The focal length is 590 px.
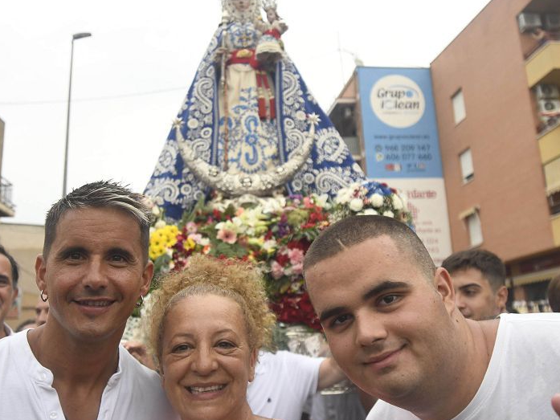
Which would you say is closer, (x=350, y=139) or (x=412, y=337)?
(x=412, y=337)

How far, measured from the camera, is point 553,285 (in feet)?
19.7

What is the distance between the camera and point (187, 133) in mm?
5597

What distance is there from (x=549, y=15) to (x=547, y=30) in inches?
26.7

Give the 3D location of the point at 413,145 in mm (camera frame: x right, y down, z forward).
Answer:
(5741, -2766, 24987)

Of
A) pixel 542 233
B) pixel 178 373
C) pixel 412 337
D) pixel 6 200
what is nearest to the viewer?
pixel 412 337

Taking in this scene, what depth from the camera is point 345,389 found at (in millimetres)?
4212

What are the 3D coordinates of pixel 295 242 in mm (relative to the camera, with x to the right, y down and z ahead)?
(104, 216, 3940)

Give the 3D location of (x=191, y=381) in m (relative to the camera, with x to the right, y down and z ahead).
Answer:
(-0.33, 0.65, 2.23)

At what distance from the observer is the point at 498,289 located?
444cm

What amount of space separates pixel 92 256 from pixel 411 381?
1297 mm

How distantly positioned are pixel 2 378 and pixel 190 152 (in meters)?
3.33

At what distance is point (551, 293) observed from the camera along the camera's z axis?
19.8 feet

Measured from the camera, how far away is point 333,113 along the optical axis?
99.4 ft

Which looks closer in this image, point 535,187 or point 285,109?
point 285,109

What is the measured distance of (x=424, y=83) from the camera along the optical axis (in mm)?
26707

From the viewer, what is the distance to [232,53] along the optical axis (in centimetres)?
616

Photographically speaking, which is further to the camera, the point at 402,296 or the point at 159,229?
the point at 159,229

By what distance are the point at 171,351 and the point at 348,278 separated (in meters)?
0.81

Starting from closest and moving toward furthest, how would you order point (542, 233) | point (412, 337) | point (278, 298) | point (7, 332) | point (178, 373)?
point (412, 337) → point (178, 373) → point (278, 298) → point (7, 332) → point (542, 233)

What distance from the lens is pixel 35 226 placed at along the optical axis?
1392 inches

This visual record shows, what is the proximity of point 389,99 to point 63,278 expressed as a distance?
2394 cm

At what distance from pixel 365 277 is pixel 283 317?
6.66 feet
